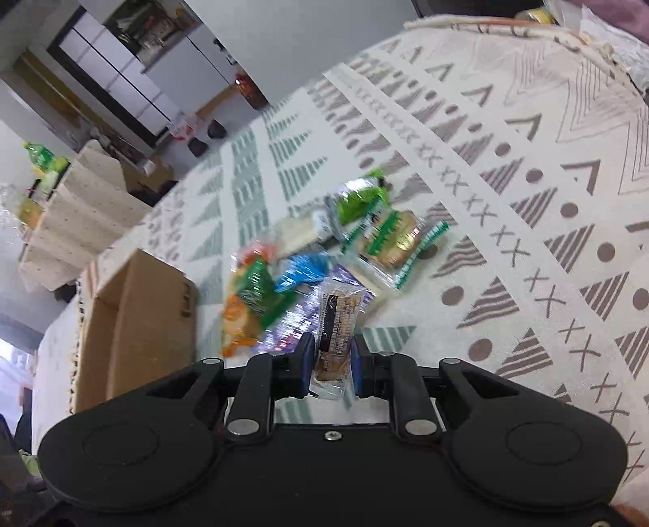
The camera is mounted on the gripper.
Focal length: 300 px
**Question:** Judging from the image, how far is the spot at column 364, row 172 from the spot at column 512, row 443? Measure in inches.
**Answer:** Between the spot at column 364, row 172 and the spot at column 512, row 443, the distance is 12.1 inches.

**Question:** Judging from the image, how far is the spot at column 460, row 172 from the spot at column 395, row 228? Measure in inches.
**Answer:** Between the spot at column 460, row 172 and the spot at column 395, row 228, the distance is 3.7 inches.

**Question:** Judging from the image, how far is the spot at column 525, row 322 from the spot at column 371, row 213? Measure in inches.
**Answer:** Between the spot at column 525, row 322 and the spot at column 371, row 213, the distance is 6.3 inches.

